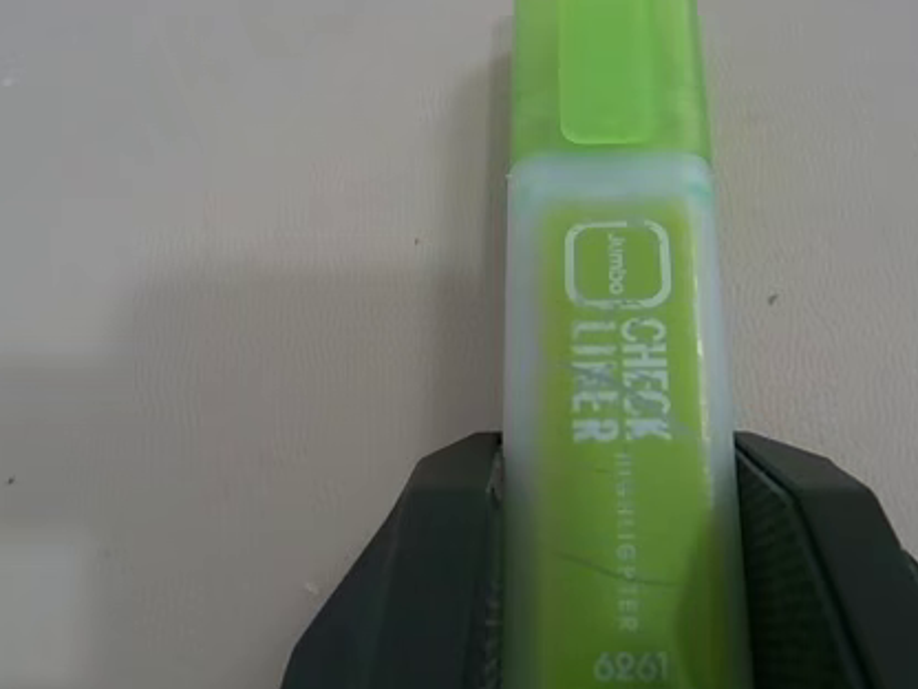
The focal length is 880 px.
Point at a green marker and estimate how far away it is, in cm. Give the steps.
Position in the image: (621, 451)
Edges: (504, 416), (729, 416)
Apparent span = 729 - 504 = 225 px
Real span: about 2.4 cm
Depth = focal length * real span / apparent span = 880 * 2.4 / 225 = 9.4 cm
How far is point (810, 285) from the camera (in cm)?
11.2
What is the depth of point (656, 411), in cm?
8.9
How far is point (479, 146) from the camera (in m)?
0.12
